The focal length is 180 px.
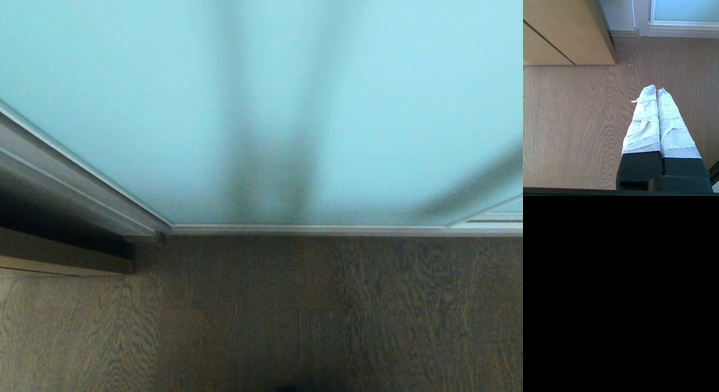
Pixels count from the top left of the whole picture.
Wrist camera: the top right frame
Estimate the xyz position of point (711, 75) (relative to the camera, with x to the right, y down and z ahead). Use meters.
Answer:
(0.351, -0.085, 0.659)

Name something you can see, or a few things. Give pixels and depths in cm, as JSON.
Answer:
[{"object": "tan wooden door", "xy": [531, 27], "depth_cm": 44.8}]

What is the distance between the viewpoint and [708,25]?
24.43 inches

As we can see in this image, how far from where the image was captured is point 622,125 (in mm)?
663

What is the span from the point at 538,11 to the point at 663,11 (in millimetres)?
380

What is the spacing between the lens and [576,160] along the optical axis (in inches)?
25.86

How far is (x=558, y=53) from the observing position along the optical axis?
592 millimetres

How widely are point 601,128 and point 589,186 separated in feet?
0.670

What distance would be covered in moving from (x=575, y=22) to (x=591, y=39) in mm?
81

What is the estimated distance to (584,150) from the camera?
65.9cm

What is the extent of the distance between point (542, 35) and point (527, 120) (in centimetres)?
36.0

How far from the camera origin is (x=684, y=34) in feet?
2.212

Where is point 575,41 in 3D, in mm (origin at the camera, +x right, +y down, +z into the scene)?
(-125, -156, 506)

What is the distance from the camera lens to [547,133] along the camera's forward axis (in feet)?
2.245

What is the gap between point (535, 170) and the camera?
66.9 cm
